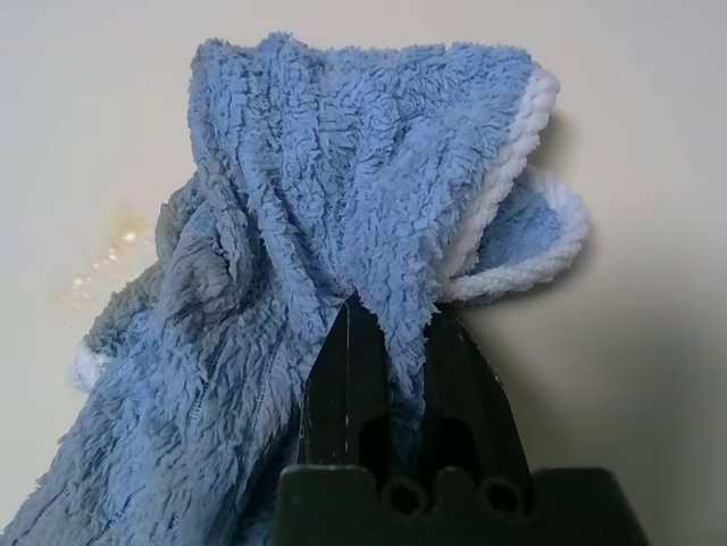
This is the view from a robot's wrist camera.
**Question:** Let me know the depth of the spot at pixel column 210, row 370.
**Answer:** 103 millimeters

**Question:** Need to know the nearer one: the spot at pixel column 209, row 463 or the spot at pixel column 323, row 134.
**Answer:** The spot at pixel column 209, row 463

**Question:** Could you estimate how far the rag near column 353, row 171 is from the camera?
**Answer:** 120 millimeters

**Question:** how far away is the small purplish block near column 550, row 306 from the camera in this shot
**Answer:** There isn't a small purplish block in this view.

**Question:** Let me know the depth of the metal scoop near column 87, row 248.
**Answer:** There isn't a metal scoop in this view.

